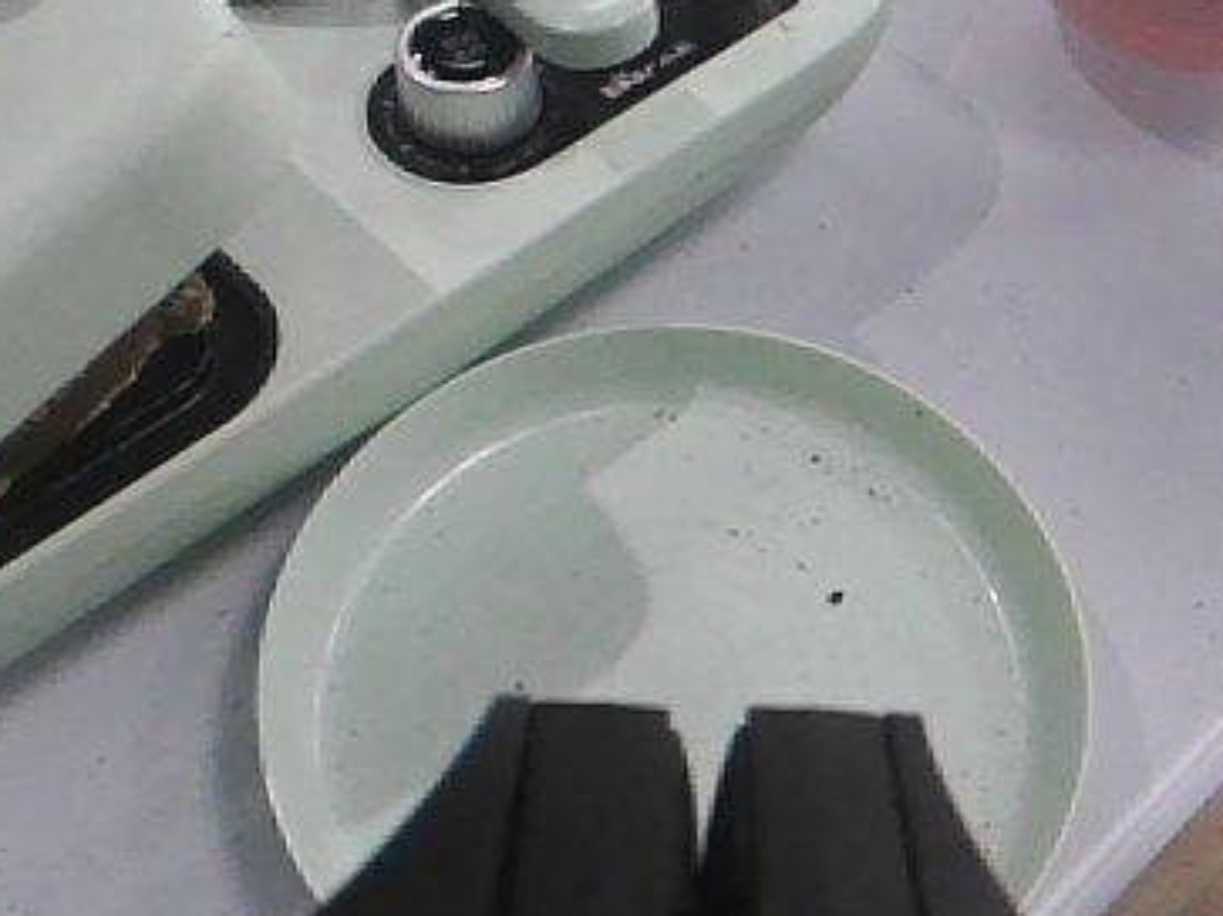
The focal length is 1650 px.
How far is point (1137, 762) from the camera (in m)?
0.379
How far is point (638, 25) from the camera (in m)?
0.369
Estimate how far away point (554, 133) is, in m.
0.402
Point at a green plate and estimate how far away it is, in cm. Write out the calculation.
Pixel: (695, 523)
Opposite edges: (271, 608), (1076, 616)
Span in the image = sqrt((1076 - 271)^2 + (616 - 608)^2) = 805 px
True span ≈ 18.2 cm
Distance from the camera = focal length * true span / span in the image = 1650 * 18.2 / 805 = 37.3 cm
